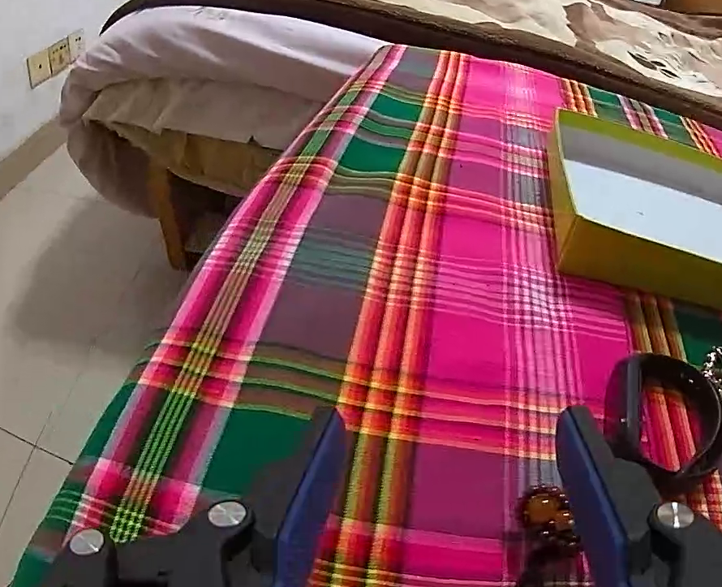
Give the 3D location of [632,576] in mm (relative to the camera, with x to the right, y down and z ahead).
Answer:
(41, 45, 61)

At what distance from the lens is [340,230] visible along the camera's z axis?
245 millimetres

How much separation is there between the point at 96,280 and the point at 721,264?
95.6cm

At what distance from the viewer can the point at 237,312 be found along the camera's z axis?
204 millimetres

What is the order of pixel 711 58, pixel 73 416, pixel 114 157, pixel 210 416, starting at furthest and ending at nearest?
pixel 711 58 > pixel 114 157 > pixel 73 416 > pixel 210 416

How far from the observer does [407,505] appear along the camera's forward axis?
0.151m

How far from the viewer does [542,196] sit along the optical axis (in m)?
0.291

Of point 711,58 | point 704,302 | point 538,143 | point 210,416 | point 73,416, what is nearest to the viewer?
point 210,416

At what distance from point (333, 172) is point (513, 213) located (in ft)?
0.347

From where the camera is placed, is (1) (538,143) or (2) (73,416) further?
(2) (73,416)

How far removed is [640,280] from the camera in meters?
0.228

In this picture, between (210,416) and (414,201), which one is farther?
(414,201)

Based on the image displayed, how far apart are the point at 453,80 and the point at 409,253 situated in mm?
249

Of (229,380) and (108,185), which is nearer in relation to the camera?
(229,380)

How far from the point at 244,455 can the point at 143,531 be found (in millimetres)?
44

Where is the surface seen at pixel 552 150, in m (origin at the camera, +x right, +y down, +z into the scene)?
(0.118, -0.090, 0.286)

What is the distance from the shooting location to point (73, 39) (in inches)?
46.92

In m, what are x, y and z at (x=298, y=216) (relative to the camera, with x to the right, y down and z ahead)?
(-0.032, -0.039, 0.251)

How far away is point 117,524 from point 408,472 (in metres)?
0.100

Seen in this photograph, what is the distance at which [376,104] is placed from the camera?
0.353m

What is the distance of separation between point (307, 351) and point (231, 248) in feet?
0.232

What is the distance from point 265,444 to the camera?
0.163m

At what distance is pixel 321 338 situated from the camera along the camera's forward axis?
0.648 feet
